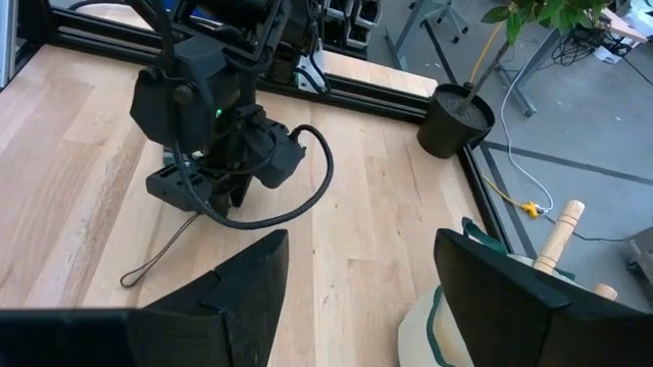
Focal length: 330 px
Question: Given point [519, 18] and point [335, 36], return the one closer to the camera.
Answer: Point [519, 18]

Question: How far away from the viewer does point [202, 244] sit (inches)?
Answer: 15.4 inches

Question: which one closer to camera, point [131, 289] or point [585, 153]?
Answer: Point [131, 289]

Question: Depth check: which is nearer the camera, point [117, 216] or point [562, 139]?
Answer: Point [117, 216]

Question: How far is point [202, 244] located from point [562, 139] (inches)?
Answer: 121.0 inches

